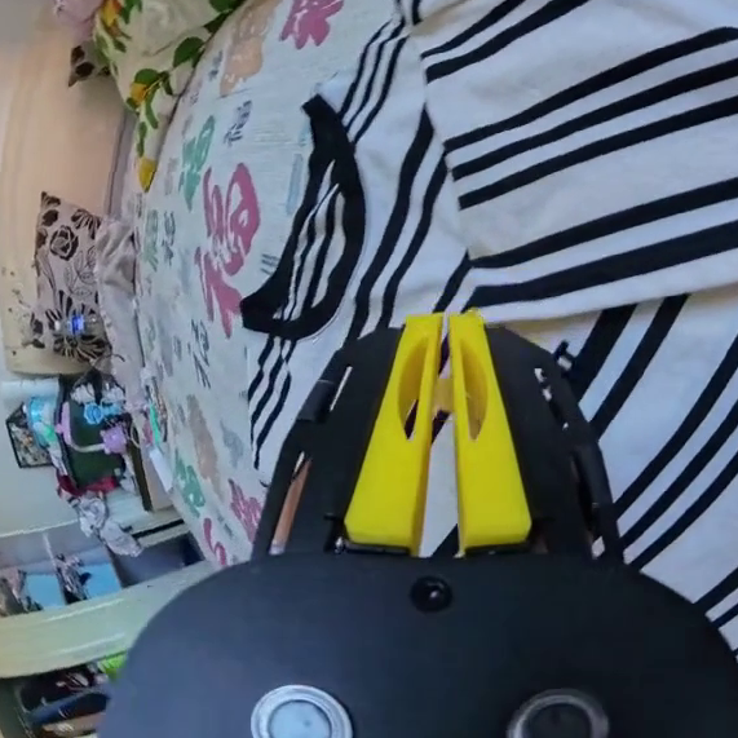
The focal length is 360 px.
What is the distance between the camera and the surface at column 529, row 325? Say it as you would aloud. twenty-two centimetres
Is it the surface at column 241, row 548 or the surface at column 727, row 98 that's farther from the camera? the surface at column 241, row 548
what depth is the surface at column 677, row 123 at
Say it as you would aloud. eleven centimetres
